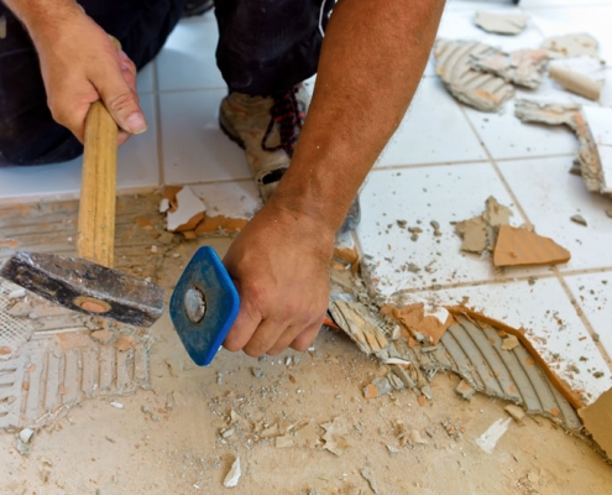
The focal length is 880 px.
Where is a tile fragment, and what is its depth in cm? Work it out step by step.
Location: (527, 249)
Edge pixels: (495, 244), (570, 255)
Span in pixels = sqrt((570 - 495)**2 + (255 - 244)**2) = 76 px
True span ~ 9.4 cm
Distance from the camera = focal length * true span / span in pixels = 880 * 9.4 / 76 = 108.8 cm
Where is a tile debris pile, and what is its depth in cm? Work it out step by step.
Location: (507, 239)
Edge pixels: (458, 223), (568, 260)
Span in pixels = sqrt((568 - 458)**2 + (260 - 223)**2) = 116 px
True span ~ 14.5 cm
Distance from the camera = focal length * true span / span in pixels = 880 * 14.5 / 116 = 110.0 cm
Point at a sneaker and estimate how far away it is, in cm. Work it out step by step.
Location: (271, 136)
Edge pixels: (236, 93), (344, 230)
Span in pixels = sqrt((344 - 236)**2 + (230 - 93)**2) = 174 px
True span ~ 22.8 cm
Distance from the camera = focal length * true span / span in pixels = 880 * 22.8 / 174 = 115.3 cm
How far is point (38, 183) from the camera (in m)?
1.14
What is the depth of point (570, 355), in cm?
101.1
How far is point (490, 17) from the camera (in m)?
1.47
